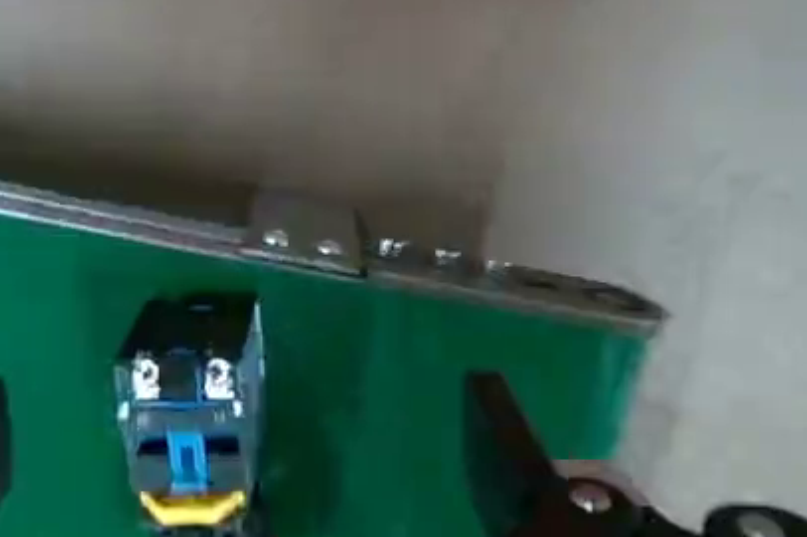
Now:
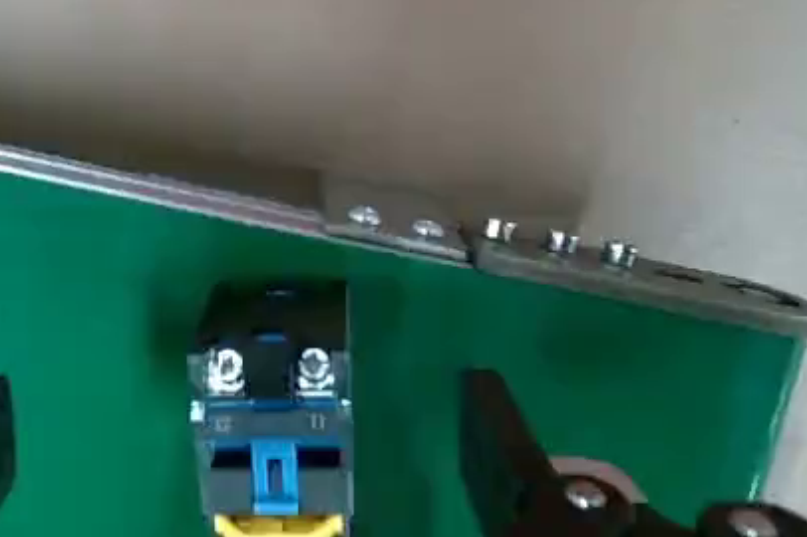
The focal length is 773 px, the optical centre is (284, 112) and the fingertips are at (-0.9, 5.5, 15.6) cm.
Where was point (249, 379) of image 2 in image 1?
[164, 384]
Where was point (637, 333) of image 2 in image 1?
[502, 335]
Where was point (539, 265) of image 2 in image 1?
[415, 281]
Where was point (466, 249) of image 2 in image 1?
[360, 266]
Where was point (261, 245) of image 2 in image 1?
[188, 264]
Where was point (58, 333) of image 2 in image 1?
[16, 340]
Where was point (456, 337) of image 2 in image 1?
[350, 338]
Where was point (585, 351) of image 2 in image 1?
[458, 350]
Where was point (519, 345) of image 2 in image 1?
[404, 345]
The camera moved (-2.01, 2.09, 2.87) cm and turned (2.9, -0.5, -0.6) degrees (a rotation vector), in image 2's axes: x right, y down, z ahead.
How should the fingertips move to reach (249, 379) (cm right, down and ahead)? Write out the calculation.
In image 1: (164, 384)
Lens distortion: small
Without the rotation = (164, 384) rotated by (-2.9, 0.5, 0.6) degrees = (166, 427)
Disparity in x = 166 - 249 = -83 px
Pixels from centre = 166 - 284 = -118 px
Depth = (focal length · move right - pixels from centre · move ahead) / disparity = (773 · (-2.01) - (-118) · 2.87) / (-83) = (-1553.73 - (-338.66)) / (-83) = -1215.07 / (-83) = 14.6 cm
Right of the camera = (x - centre x) · depth / focal length = (249 - 284) · 14.6 / 773 = -0.7 cm
Down from the camera = (y - centre y) · depth / focal length = (379 - 112) · 14.6 / 773 = 5.0 cm
Offset = (right, down, depth) - fingertips = (-0.7, 5.0, 14.6) - (-0.9, 5.5, 15.6) = (0.2, -0.5, -1.0) cm
Between the fingers? yes
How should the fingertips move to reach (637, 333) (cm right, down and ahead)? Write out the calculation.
In image 1: (502, 335)
Lens distortion: small
Without the rotation = (502, 335) rotated by (-2.9, 0.5, 0.6) degrees = (510, 381)
Disparity in x = 510 - 637 = -127 px
Pixels from centre = 510 - 284 = 226 px
Depth = (focal length · move right - pixels from centre · move ahead) / disparity = (773 · (-2.01) - 226 · 2.87) / (-127) = (-1553.73 - 648.62) / (-127) = -2202.35 / (-127) = 17.3 cm
Right of the camera = (x - centre x) · depth / focal length = (637 - 284) · 17.3 / 773 = 7.9 cm
Down from the camera = (y - centre y) · depth / focal length = (333 - 112) · 17.3 / 773 = 4.9 cm
Offset = (right, down, depth) - fingertips = (7.9, 4.9, 17.3) - (-0.9, 5.5, 15.6) = (8.8, -0.6, 1.7) cm
Between the fingers? no
